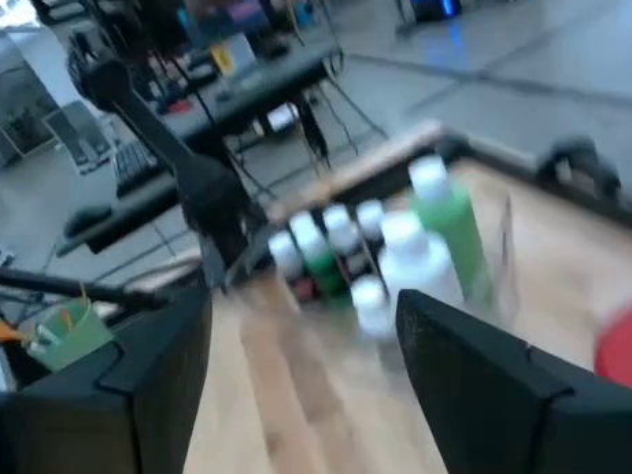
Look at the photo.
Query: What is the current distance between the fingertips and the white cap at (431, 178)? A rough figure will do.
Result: approx. 11 in
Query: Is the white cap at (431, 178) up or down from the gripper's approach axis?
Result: down
